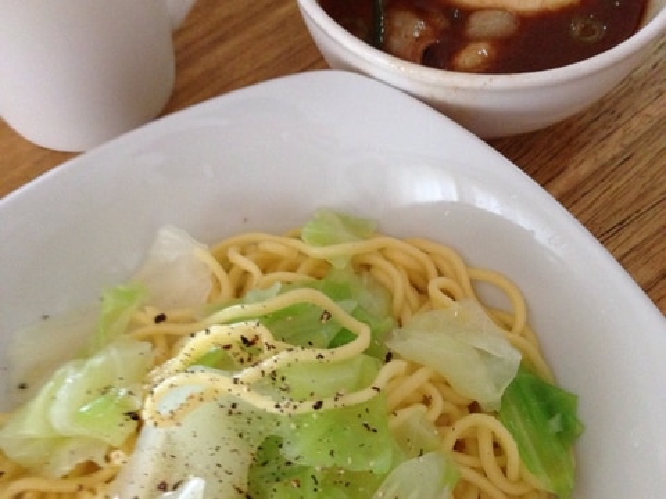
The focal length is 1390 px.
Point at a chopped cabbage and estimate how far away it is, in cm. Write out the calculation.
Location: (461, 349)
Endpoints: (407, 322), (512, 377)
Apparent size = sqrt((512 - 407)^2 + (377 - 322)^2) = 119 px
Real size: about 3.8 cm
Distance from the camera = focal length * real size / apparent size = 1390 * 3.8 / 119 = 44.4 cm
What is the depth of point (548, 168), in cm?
50.6
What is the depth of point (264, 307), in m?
0.443
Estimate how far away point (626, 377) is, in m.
0.423
